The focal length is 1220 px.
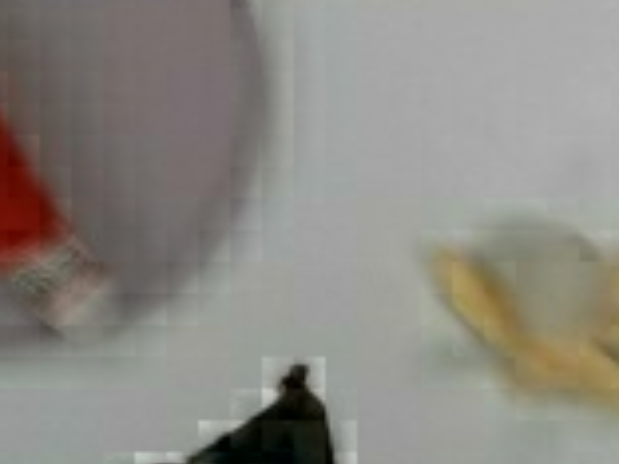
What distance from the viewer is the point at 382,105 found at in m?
0.58

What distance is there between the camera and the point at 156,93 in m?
0.57

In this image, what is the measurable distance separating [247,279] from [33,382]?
4.37 inches

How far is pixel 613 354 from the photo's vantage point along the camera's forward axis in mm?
586

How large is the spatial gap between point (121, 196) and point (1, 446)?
0.13m

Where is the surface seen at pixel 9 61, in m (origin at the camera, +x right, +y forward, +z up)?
(-0.140, 0.565, 0.080)

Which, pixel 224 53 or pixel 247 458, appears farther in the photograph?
pixel 224 53

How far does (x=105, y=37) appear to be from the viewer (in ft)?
1.87

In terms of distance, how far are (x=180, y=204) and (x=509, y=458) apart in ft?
0.65

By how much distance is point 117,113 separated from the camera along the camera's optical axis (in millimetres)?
571

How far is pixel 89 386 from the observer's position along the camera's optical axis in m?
0.57

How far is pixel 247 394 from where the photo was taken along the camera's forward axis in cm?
57.5

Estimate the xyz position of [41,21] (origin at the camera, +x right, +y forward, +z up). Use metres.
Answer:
(-0.126, 0.569, 0.099)

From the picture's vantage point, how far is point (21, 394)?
0.57 metres

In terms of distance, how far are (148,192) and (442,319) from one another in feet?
0.50

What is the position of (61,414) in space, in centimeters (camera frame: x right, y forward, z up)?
(-11.6, 56.9, -8.5)

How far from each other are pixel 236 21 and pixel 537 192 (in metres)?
0.17

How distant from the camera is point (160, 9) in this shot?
57.5 centimetres

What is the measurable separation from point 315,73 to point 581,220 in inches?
5.67

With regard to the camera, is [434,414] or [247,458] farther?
[434,414]
